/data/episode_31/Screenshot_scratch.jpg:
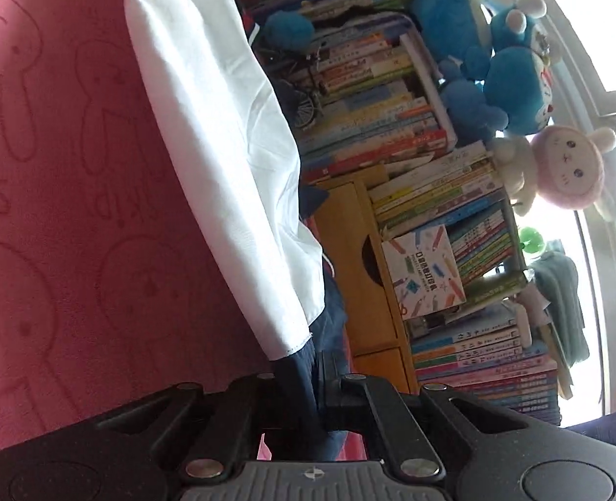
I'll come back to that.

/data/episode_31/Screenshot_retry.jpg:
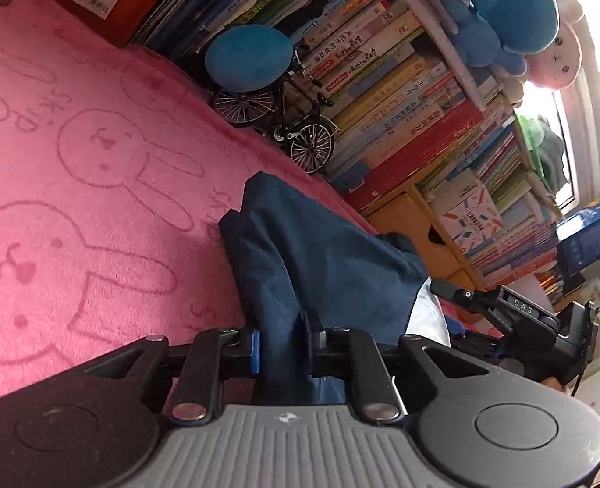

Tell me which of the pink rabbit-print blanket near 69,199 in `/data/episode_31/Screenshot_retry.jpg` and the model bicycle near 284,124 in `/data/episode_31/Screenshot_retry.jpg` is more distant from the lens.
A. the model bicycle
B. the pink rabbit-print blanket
A
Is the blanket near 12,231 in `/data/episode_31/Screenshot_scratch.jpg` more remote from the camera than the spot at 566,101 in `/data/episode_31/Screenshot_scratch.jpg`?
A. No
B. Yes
A
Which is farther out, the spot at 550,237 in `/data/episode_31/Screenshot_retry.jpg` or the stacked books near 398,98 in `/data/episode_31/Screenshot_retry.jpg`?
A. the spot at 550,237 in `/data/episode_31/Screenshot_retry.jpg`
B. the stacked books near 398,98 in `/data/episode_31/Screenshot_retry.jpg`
A
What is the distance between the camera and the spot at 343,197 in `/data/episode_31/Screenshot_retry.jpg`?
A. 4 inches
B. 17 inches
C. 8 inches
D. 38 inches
B
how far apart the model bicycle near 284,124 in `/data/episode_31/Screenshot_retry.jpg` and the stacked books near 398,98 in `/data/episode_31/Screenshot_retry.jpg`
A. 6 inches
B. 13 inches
A
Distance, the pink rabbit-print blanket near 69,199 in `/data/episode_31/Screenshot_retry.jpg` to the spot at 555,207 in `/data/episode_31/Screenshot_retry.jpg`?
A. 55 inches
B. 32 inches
B
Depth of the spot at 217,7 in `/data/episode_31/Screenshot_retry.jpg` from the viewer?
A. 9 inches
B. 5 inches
A
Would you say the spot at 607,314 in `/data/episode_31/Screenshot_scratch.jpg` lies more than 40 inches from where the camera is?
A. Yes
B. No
B
